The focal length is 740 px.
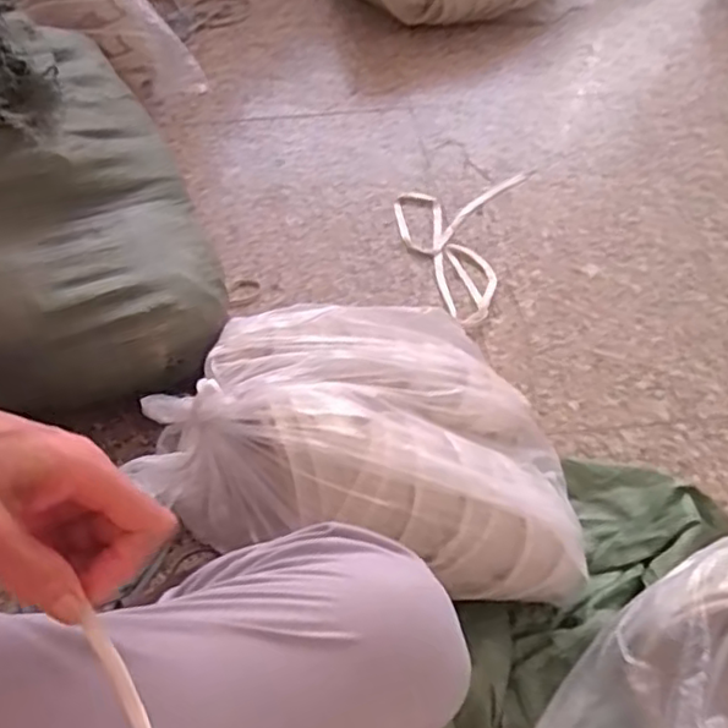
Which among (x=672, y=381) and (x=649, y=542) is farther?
(x=672, y=381)

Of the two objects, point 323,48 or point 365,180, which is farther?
point 323,48

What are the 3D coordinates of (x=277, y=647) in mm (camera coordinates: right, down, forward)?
(-44, 139, 365)

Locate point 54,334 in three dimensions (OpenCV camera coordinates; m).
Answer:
(-0.303, -0.029, 0.696)

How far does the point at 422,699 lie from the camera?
1.253ft

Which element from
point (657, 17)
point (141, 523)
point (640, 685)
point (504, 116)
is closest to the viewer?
point (141, 523)

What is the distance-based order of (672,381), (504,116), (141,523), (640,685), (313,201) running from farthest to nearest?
(504,116) → (313,201) → (672,381) → (640,685) → (141,523)

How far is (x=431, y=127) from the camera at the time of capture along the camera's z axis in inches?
48.25

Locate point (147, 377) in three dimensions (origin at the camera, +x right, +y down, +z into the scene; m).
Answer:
(-0.235, 0.014, 0.780)

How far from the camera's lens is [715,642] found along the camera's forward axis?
645 mm

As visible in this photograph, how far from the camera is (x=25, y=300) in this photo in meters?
0.669

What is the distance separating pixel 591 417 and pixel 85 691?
2.478 ft

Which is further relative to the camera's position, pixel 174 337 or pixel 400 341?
pixel 400 341

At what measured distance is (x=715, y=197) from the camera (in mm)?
1192

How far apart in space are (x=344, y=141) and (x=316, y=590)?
92.2 cm

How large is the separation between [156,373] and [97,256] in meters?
0.139

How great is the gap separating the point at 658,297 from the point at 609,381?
0.162m

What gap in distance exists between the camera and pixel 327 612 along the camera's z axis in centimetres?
37.8

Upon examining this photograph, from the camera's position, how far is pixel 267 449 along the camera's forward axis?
693 millimetres

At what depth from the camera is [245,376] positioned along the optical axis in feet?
2.391

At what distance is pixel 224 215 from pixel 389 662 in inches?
31.90

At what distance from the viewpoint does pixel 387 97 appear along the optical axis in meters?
1.250

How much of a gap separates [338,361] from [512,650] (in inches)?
13.07
